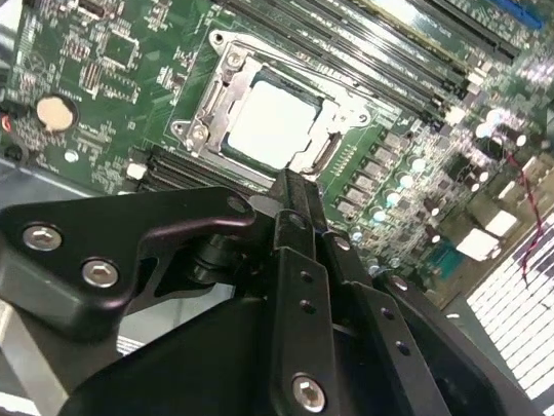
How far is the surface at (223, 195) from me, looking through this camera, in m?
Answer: 0.113 meters
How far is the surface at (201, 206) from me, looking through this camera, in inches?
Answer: 4.1 inches
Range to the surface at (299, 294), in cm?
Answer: 8.6 centimeters
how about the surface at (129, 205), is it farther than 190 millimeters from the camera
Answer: no
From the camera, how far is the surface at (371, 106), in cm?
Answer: 24.4 centimeters
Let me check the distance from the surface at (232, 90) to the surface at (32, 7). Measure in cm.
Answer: 11.2 centimeters
